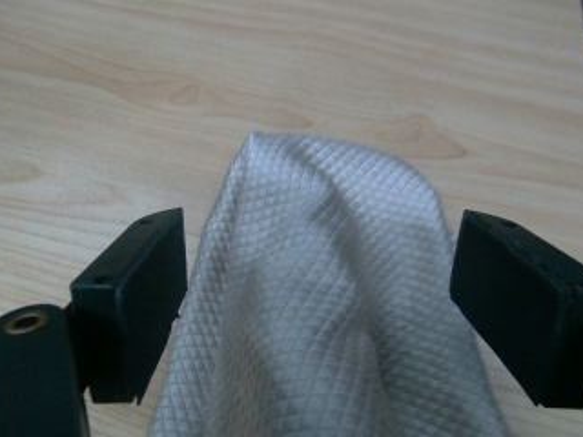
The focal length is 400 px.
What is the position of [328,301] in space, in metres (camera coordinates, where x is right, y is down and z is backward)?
(0.008, 0.019, -0.089)

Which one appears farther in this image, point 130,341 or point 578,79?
point 578,79

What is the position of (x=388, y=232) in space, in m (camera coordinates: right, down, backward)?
(0.031, 0.004, -0.129)

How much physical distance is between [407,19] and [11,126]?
20.1cm

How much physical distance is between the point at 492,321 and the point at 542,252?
0.02m

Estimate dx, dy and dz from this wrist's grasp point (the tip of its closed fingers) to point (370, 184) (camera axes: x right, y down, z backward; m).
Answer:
(0.021, -0.018, -0.020)

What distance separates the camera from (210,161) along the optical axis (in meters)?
0.16

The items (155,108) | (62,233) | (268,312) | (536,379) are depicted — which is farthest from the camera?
(155,108)

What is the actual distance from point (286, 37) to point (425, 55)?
70 millimetres

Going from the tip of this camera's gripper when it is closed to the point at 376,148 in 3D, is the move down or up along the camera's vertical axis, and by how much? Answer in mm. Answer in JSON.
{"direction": "up", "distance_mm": 36}

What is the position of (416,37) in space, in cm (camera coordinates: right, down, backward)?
(6.5, -9.5, -20.7)

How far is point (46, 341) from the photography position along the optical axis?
0.190ft

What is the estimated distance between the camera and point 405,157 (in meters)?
0.17

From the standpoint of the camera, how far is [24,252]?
134 millimetres

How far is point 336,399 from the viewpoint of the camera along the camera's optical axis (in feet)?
0.24

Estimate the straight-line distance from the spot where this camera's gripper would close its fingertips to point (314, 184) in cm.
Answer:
1.8

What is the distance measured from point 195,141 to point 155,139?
17 millimetres

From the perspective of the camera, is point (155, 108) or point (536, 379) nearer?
point (536, 379)

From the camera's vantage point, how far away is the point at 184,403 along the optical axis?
0.345ft

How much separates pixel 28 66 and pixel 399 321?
7.80 inches

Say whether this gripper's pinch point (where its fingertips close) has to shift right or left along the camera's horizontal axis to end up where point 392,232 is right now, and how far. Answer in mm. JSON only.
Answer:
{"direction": "right", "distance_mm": 27}

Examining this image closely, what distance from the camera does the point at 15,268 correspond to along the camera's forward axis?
0.430 feet

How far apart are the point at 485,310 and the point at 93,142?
0.502ft

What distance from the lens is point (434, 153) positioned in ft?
0.55

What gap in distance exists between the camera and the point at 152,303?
82 mm

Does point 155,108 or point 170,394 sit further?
point 155,108

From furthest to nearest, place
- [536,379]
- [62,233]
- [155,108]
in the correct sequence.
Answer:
[155,108] > [62,233] > [536,379]
